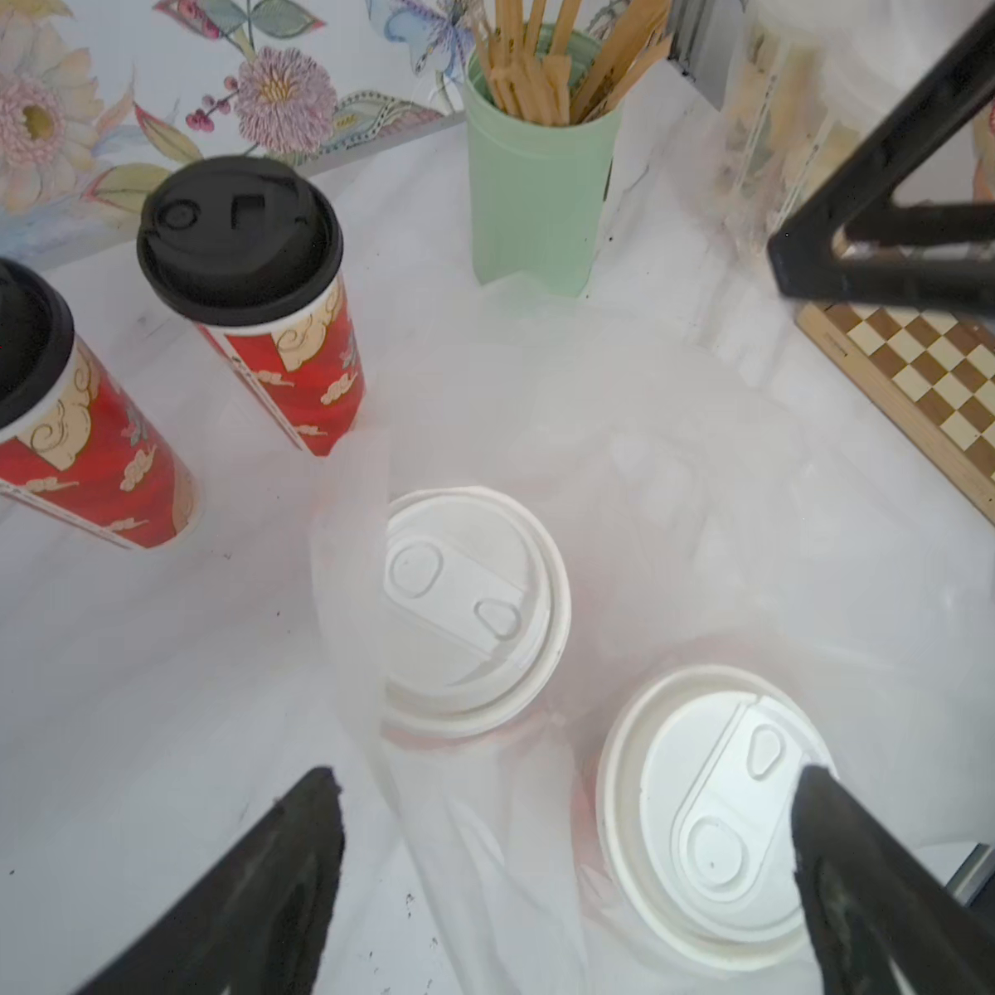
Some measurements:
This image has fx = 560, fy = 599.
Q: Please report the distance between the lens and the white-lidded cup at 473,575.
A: 0.21 m.
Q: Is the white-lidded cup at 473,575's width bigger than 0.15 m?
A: No.
